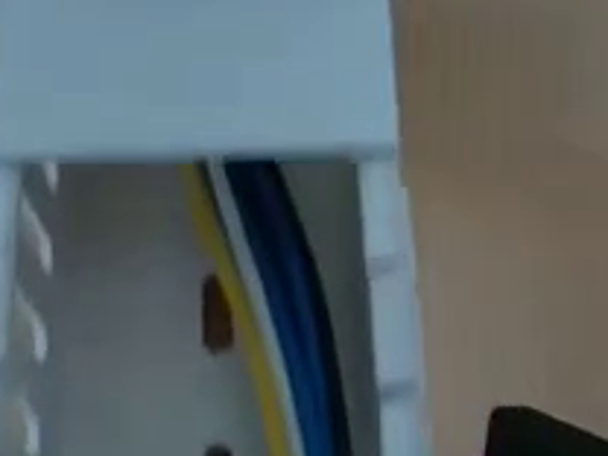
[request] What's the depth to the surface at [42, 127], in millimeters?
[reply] 107
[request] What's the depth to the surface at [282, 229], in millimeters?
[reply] 138
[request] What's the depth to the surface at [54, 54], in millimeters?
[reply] 111
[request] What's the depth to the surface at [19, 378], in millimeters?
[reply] 102
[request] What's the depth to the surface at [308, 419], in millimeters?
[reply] 132
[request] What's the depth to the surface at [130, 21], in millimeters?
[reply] 114
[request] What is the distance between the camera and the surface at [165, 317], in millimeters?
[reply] 151
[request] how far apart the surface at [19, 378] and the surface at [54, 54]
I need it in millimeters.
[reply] 39
